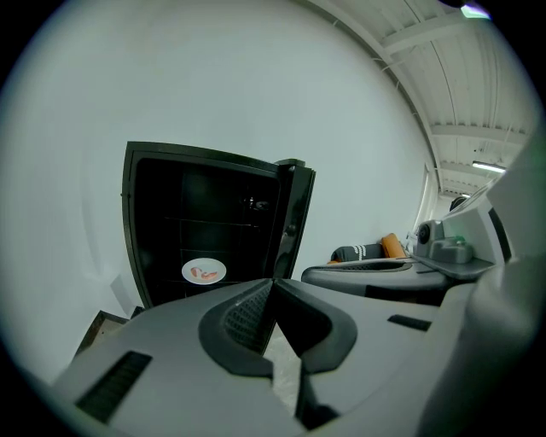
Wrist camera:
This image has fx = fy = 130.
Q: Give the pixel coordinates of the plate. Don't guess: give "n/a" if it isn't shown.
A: (204,270)
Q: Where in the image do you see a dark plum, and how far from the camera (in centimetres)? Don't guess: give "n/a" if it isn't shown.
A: n/a
